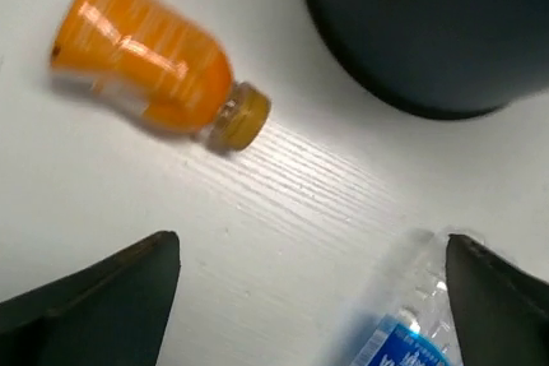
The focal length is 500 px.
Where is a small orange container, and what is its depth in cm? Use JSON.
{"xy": [147, 56], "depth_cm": 25.7}
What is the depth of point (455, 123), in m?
0.387
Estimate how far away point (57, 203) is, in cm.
29.2
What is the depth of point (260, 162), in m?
0.334
